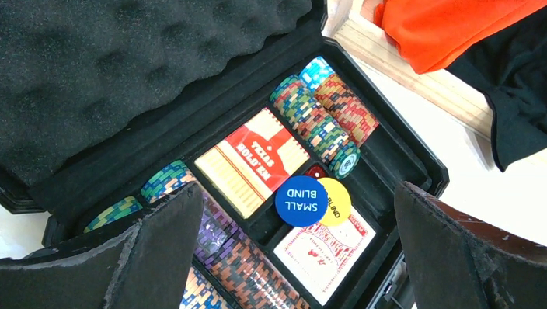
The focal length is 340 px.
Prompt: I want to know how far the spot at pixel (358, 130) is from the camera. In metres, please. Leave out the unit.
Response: 0.350

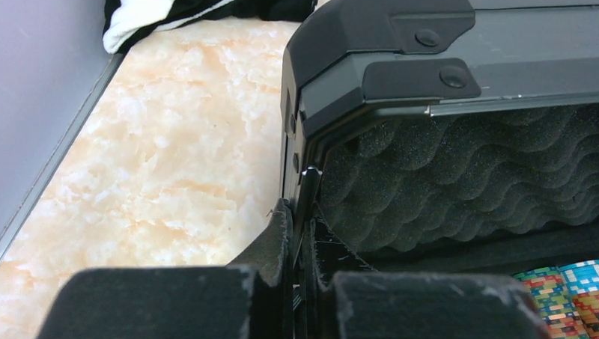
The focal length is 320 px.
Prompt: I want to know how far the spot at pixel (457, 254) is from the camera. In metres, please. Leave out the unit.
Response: 0.271

